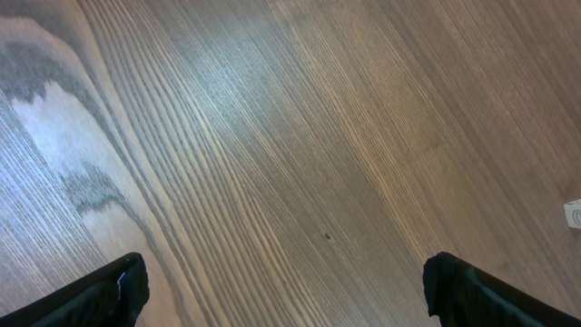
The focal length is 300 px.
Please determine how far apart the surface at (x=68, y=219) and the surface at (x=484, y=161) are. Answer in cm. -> 45.7 cm.
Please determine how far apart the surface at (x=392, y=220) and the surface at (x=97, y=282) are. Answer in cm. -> 30.5 cm.
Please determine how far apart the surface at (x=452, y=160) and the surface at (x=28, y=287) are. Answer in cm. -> 45.6 cm.
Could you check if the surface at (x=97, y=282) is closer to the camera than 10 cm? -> Yes.
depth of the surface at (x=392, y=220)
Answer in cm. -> 33.0 cm.
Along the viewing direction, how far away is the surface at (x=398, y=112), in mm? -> 341 mm.
